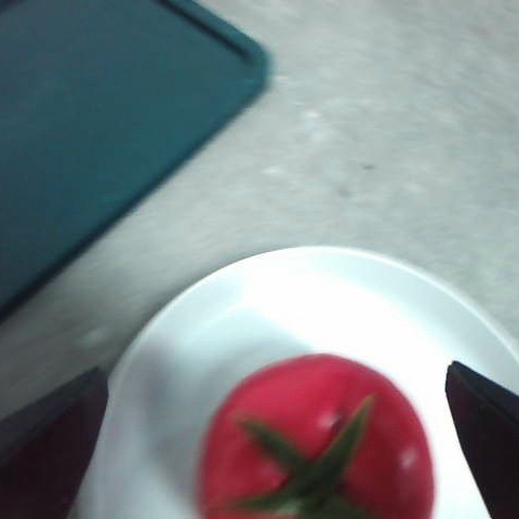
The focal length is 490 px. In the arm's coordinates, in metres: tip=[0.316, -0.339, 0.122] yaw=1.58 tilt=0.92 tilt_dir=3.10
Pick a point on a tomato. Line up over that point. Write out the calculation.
Tomato: pixel (316, 443)
Spot straight below the gripper: (274, 415)
Error right in the image: about 0.013 m
Error up in the image: about -0.008 m
Image right, in the arm's axes = (cos(yaw), sin(yaw)) = (cos(1.58), sin(1.58)) = (-0.009, 1.000)
Image up, in the arm's axes = (-sin(yaw), cos(yaw)) = (-1.000, -0.009)
Move = error right * image right + error up * image up = 0.013 * (-0.009, 1.000) + (-0.008) * (-1.000, -0.009) = (0.008, 0.013) m
Target = tip + move = (0.316, -0.339) + (0.008, 0.013) = (0.324, -0.326) m
Distance to move = sqrt(0.008^2 + 0.013^2) = 0.015 m
Lined up already (within 0.02 m)? 0.015 < 0.02, so yes
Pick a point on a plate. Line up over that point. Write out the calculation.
Plate: pixel (281, 304)
Spot straight below the gripper: (274, 415)
Error right in the image: about 0.007 m
Error up in the image: about 0.065 m
Image right, in the arm's axes = (cos(yaw), sin(yaw)) = (cos(1.58), sin(1.58)) = (-0.009, 1.000)
Image up, in the arm's axes = (-sin(yaw), cos(yaw)) = (-1.000, -0.009)
Move = error right * image right + error up * image up = 0.007 * (-0.009, 1.000) + 0.065 * (-1.000, -0.009) = (-0.065, 0.006) m
Target = tip + move = (0.316, -0.339) + (-0.065, 0.006) = (0.251, -0.333) m
Distance to move = sqrt((-0.065)^2 + 0.006^2) = 0.065 m
Lined up already (within 0.02 m)? 0.065 >= 0.02, so no
